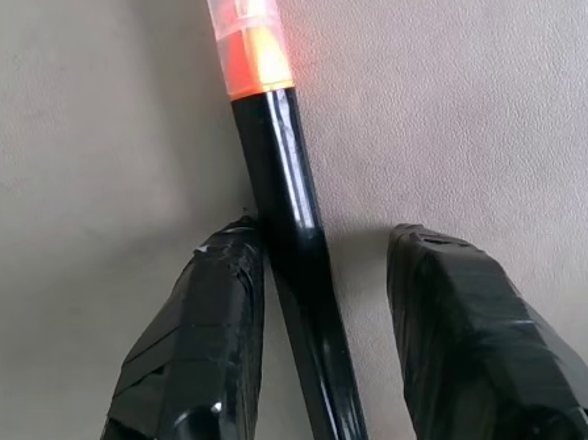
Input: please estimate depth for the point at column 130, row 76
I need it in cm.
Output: 9.2 centimeters
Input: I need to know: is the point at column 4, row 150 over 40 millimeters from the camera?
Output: Yes
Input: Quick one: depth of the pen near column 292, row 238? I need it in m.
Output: 0.094 meters
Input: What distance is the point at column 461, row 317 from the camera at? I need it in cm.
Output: 6.6 centimeters
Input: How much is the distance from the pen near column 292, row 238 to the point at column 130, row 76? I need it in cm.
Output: 4.1 centimeters
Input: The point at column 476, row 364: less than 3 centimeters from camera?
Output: No
